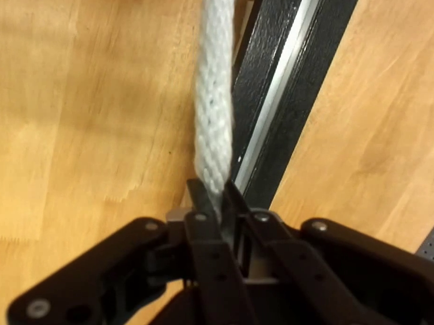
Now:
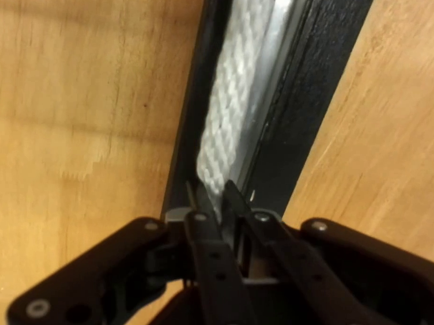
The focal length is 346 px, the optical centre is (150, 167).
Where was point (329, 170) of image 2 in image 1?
[285, 197]
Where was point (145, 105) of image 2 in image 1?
[169, 152]
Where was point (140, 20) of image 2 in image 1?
[173, 100]
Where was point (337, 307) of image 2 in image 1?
on the gripper
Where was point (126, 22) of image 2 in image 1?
[164, 100]
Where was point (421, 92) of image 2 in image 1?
[339, 149]
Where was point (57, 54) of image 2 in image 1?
[116, 118]
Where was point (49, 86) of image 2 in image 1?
[106, 138]
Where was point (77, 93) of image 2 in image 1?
[125, 143]
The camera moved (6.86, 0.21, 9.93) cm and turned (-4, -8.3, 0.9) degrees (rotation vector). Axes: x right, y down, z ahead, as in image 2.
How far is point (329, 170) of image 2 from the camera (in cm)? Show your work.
Match in image 1: (285, 197)
Lens distortion: small
Corrected for the turn = (285, 197) rotated by (4, 8.3, -0.9) degrees = (346, 171)
Disparity in x = 346 − 329 = 17 px
Pixels from centre = 346 − 150 = 196 px
Depth = (focal length × move right − pixels from centre × move ahead) / disparity = (346 × 6.86 − 196 × 9.93) / 17 = (2373.56 − 1946.28) / 17 = 427.28 / 17 = 25.1 cm
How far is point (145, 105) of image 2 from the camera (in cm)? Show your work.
Match in image 1: (169, 152)
Lens distortion: small
Corrected for the turn = (169, 152) rotated by (4, 8.3, -0.9) degrees = (220, 126)
Disparity in x = 220 − 145 = 75 px
Pixels from centre = 220 − 150 = 70 px
Depth = (focal length × move right − pixels from centre × move ahead) / disparity = (346 × 6.86 − 70 × 9.93) / 75 = (2373.56 − 695.1) / 75 = 1678.46 / 75 = 22.4 cm
